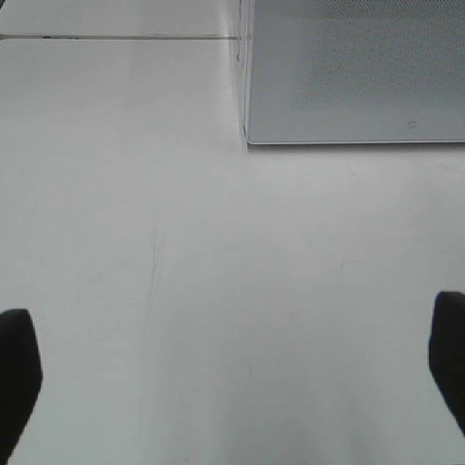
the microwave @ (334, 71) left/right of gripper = right
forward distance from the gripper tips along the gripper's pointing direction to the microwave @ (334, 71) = 39 centimeters
